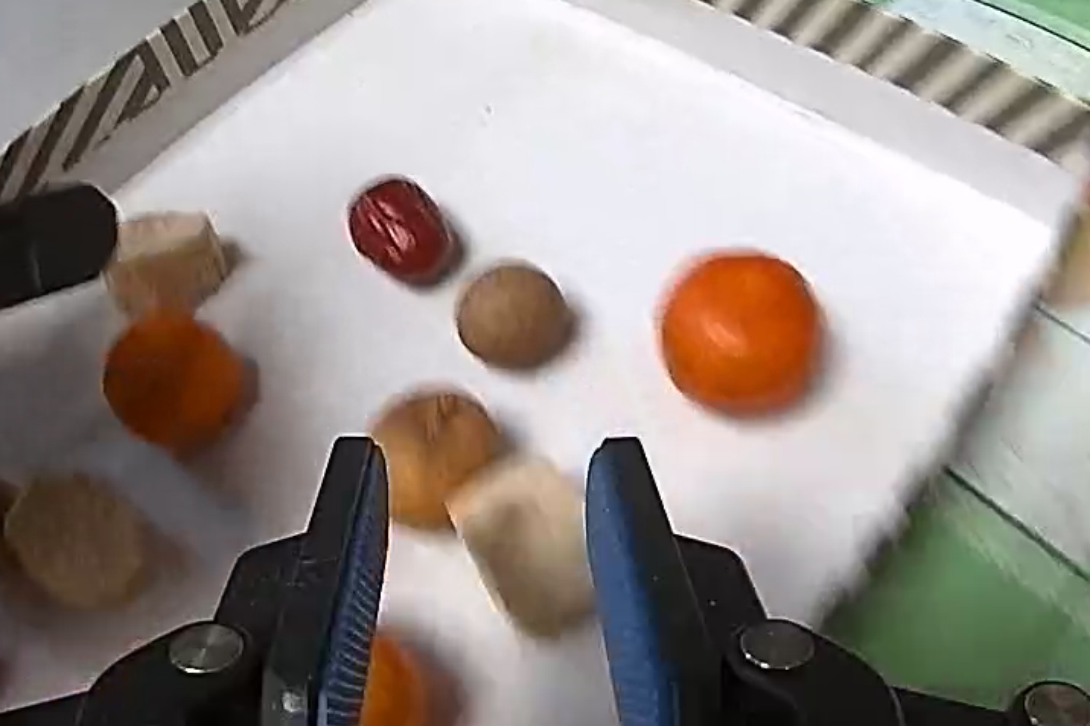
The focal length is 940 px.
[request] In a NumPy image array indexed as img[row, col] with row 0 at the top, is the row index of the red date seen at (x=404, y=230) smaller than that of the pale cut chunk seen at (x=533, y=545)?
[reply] Yes.
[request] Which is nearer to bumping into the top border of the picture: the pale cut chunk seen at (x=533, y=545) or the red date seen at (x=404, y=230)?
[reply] The red date.
